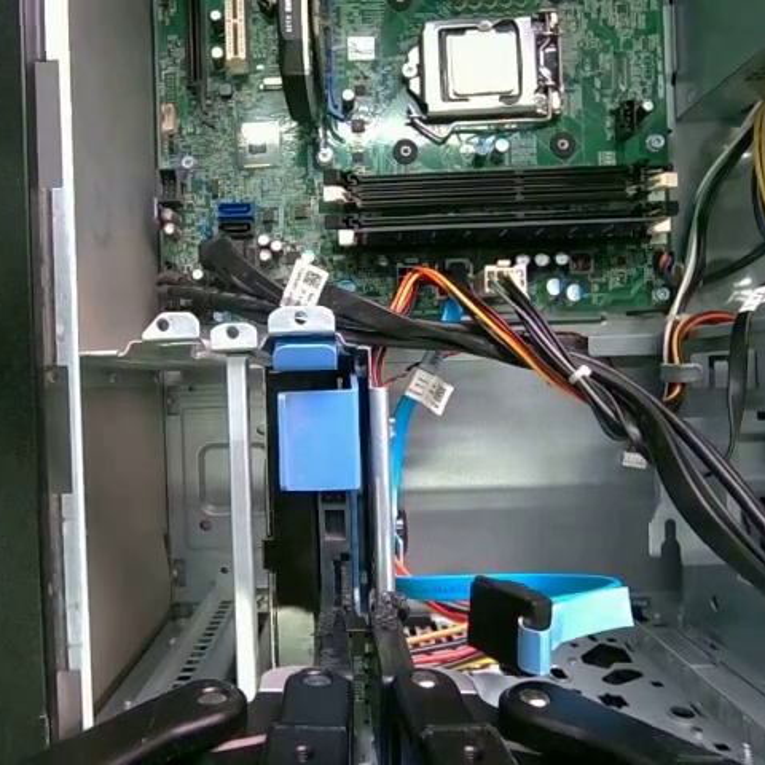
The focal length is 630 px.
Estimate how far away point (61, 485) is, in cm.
15.5
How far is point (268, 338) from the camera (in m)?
0.166
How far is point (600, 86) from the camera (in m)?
0.298
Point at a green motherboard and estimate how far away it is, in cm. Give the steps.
Position in the image: (230, 139)
Endpoints: (160, 156), (666, 156)
Span in the image = 666 - 160 = 506 px
Real span ~ 24.2 cm
Distance from the camera = focal length * real span / span in the image = 630 * 24.2 / 506 = 30.1 cm
